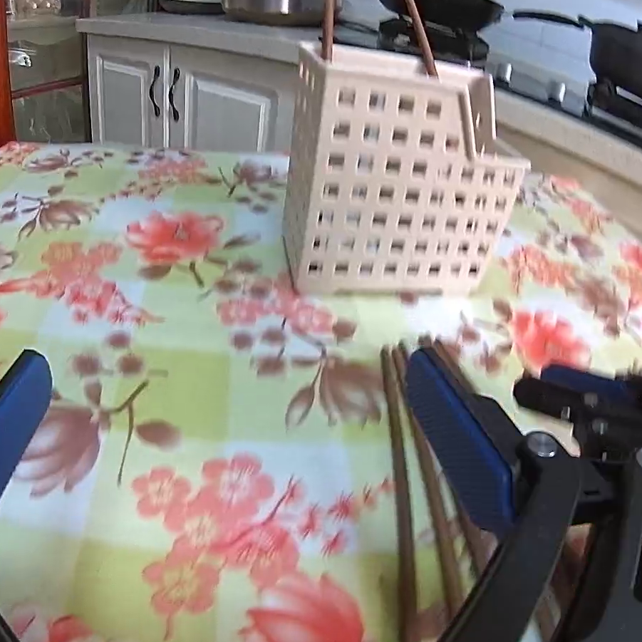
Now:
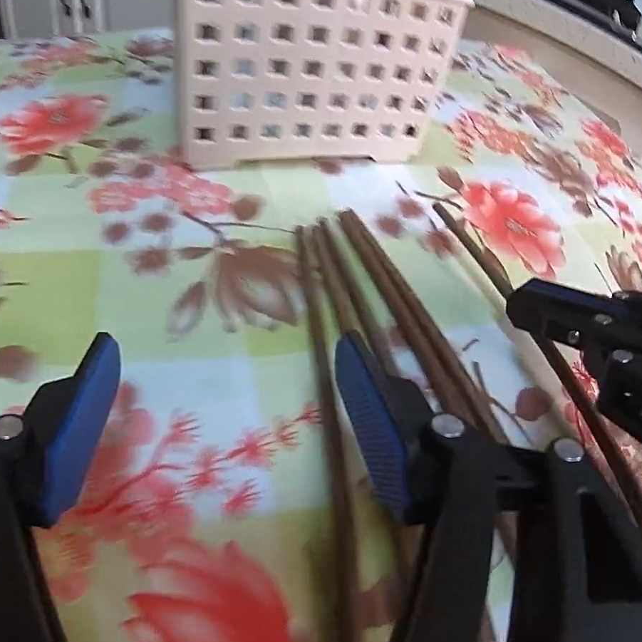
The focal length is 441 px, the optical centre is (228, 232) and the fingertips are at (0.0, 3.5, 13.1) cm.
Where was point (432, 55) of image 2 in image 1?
[496, 211]
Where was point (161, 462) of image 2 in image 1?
[278, 513]
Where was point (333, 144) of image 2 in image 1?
[413, 280]
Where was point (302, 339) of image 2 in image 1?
[384, 433]
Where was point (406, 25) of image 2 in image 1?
[478, 189]
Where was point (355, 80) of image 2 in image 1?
[436, 232]
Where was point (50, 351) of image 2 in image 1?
[190, 427]
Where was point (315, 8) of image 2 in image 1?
[411, 176]
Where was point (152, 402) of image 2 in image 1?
[273, 470]
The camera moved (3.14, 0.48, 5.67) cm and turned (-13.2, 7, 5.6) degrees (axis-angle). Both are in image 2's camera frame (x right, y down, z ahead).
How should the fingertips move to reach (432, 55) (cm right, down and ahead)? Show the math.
Match in image 1: (496, 211)
Lens distortion: too large to triangulate
Estimated depth ~ 19.9 cm
Right of the camera ~ 10.6 cm
Down from the camera ~ -9.2 cm
Offset = (right, down, depth) - fingertips = (10.6, -9.2, 19.9) - (0.0, 3.5, 13.1) = (10.6, -12.7, 6.8) cm
Would the fingertips close on that exact spot? no
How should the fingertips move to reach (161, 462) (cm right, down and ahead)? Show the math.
Match in image 1: (278, 513)
Lens distortion: too large to triangulate
Estimated depth ~ 12.6 cm
Right of the camera ~ -2.1 cm
Down from the camera ~ 7.3 cm
Offset = (right, down, depth) - fingertips = (-2.1, 7.3, 12.6) - (0.0, 3.5, 13.1) = (-2.1, 3.8, -0.5) cm
Would the fingertips close on that exact spot? no
